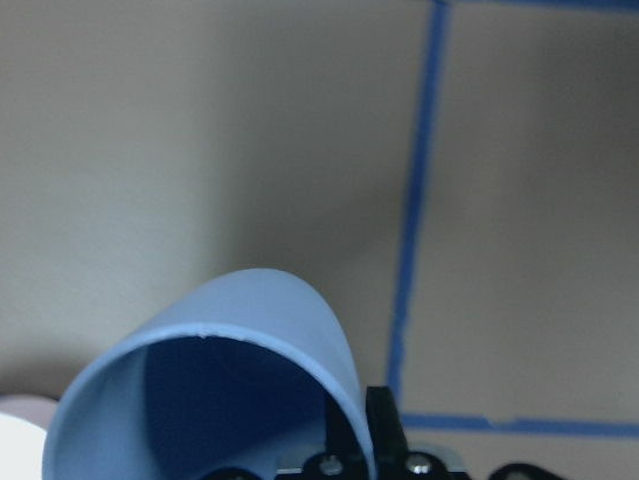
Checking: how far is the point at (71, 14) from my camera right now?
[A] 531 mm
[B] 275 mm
[B] 275 mm
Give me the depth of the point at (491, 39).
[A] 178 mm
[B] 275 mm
[B] 275 mm
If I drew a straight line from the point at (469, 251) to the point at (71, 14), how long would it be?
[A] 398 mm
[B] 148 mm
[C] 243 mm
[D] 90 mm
[C] 243 mm
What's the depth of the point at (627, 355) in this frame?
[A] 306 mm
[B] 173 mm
[A] 306 mm
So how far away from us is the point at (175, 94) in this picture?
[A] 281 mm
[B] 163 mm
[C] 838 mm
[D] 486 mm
[A] 281 mm
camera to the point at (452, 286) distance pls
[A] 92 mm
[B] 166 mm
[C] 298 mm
[C] 298 mm
